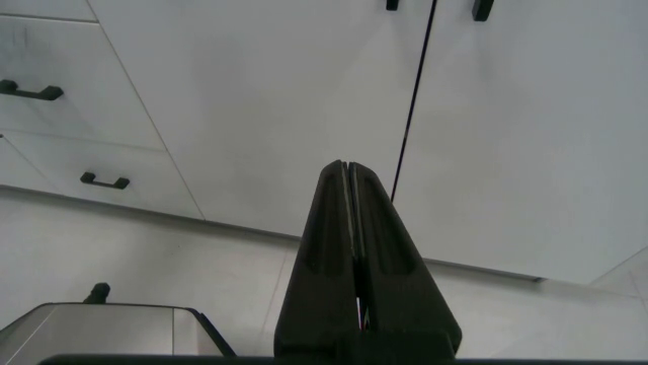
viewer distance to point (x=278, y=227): 28 inches
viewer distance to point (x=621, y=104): 15 inches
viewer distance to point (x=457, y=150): 19 inches
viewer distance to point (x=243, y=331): 27 inches
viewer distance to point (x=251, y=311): 28 inches
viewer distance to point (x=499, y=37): 14 inches
